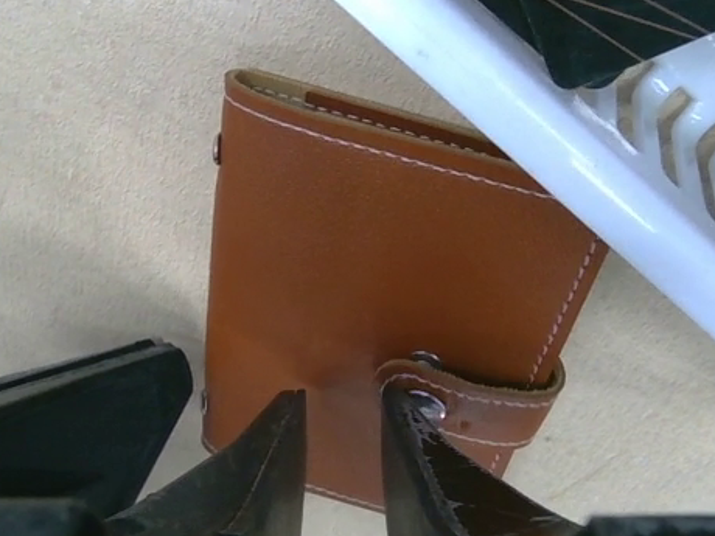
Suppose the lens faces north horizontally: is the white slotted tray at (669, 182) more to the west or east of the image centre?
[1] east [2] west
1

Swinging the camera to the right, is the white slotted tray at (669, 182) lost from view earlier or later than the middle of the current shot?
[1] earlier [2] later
2

